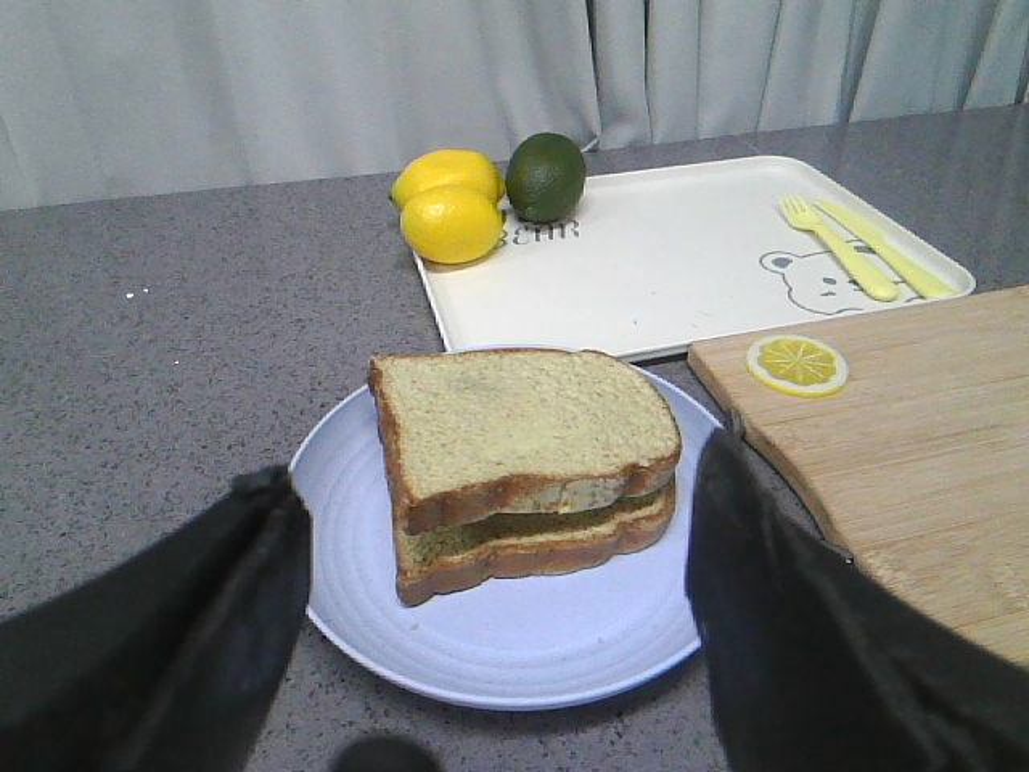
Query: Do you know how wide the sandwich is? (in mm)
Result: 136 mm
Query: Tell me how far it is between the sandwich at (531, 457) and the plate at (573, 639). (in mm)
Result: 79 mm
